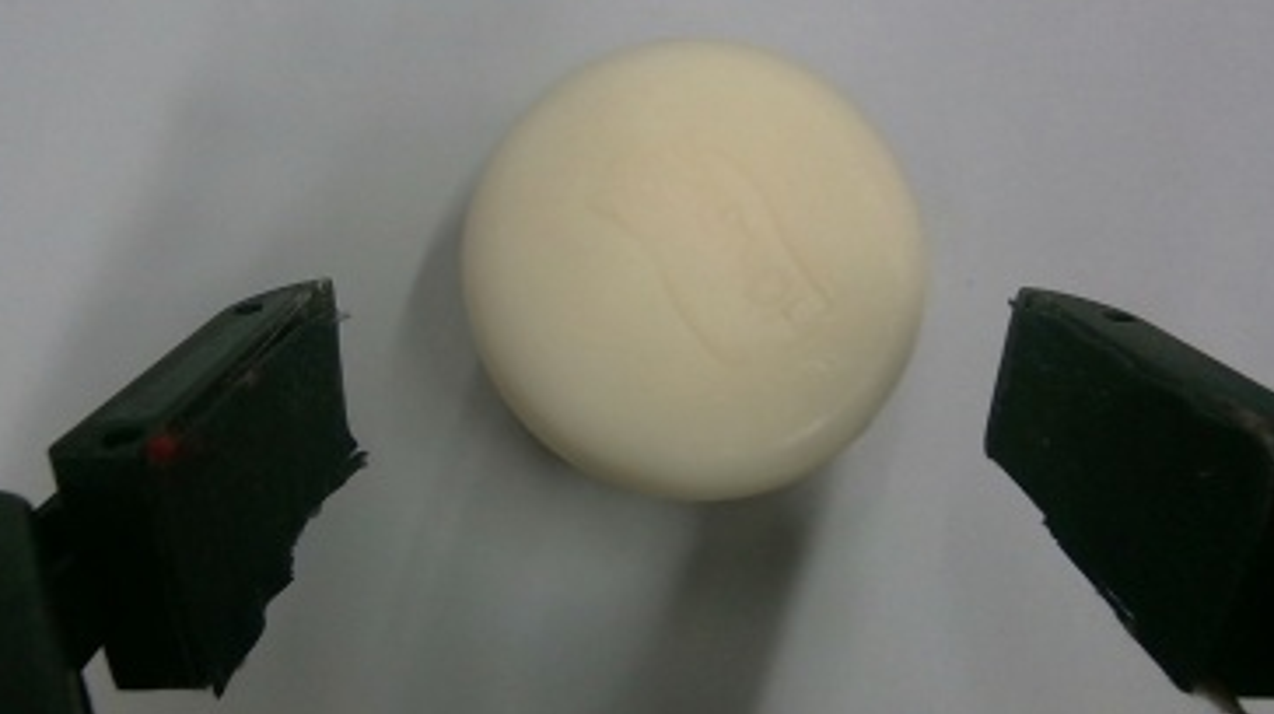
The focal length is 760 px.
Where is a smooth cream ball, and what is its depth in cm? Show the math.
Pixel: (694, 236)
Endpoints: (463, 271), (922, 271)
Span in the image = 922 - 463 = 459 px
True span ≈ 6.2 cm
Depth = focal length × true span / span in the image = 760 × 6.2 / 459 = 10.3 cm
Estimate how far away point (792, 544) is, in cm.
12.8
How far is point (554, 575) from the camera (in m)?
0.127
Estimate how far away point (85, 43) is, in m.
0.142
